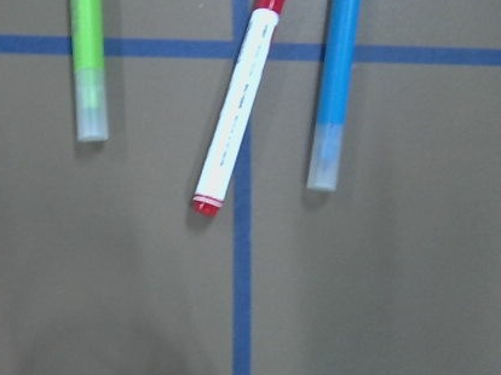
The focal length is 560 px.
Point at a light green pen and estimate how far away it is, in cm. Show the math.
Position in the image: (84, 102)
Edges: (73, 44), (102, 42)
Span in the image = sqrt((102 - 73)^2 + (44 - 42)^2) = 29 px
Physical span: about 1.5 cm
Depth = focal length * physical span / span in the image = 560 * 1.5 / 29 = 29.0 cm
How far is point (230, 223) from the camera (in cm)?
30.1
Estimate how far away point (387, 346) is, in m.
0.302
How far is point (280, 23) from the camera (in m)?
0.313
